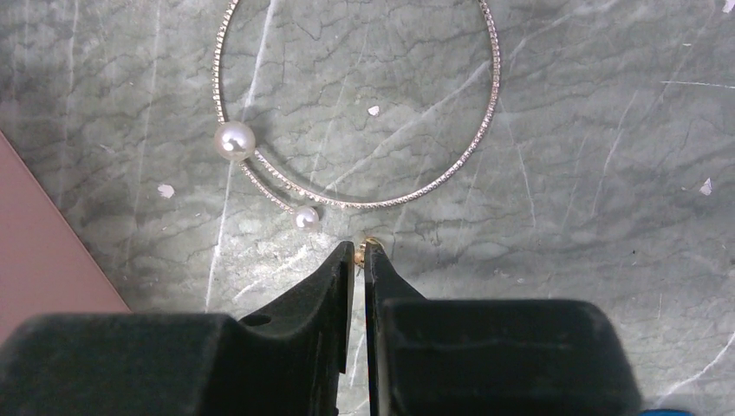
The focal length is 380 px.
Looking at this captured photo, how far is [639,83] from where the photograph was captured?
0.453 feet

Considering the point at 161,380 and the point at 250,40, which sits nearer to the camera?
the point at 161,380

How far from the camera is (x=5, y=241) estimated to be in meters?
0.145

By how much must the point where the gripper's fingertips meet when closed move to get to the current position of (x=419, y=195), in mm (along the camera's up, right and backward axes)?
(23, 24, -6)

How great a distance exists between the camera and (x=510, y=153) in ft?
0.488

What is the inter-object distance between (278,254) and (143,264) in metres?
0.067

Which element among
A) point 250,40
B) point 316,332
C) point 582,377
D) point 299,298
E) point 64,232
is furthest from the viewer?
point 64,232

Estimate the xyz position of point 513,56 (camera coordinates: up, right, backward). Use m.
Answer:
(0.056, 0.052, -0.139)

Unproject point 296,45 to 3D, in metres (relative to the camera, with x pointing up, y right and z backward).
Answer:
(0.062, -0.030, -0.144)

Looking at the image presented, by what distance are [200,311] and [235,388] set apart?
0.558 feet

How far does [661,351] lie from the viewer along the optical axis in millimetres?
168

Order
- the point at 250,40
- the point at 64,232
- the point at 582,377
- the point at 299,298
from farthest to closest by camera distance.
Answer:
the point at 64,232
the point at 250,40
the point at 299,298
the point at 582,377

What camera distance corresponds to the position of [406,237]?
16.2 cm

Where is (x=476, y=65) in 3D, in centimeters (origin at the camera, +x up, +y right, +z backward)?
(5.3, 3.8, -14.1)

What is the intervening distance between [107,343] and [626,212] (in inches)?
6.83

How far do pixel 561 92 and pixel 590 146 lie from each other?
2.4 centimetres

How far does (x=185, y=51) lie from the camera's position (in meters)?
0.147

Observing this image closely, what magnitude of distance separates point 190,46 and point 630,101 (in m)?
0.171

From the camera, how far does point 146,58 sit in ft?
0.490

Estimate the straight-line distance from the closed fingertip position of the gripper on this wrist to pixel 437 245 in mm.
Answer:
35

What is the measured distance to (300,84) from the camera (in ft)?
0.484

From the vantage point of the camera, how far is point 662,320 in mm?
163

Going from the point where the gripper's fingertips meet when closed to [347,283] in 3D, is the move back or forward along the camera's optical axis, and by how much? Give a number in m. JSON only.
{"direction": "back", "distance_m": 0.018}

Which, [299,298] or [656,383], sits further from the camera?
[656,383]

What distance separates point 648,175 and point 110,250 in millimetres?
236

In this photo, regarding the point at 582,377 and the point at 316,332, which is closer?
the point at 582,377

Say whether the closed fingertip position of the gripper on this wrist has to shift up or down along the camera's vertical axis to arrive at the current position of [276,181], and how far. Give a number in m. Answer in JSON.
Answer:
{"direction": "up", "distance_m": 0.029}
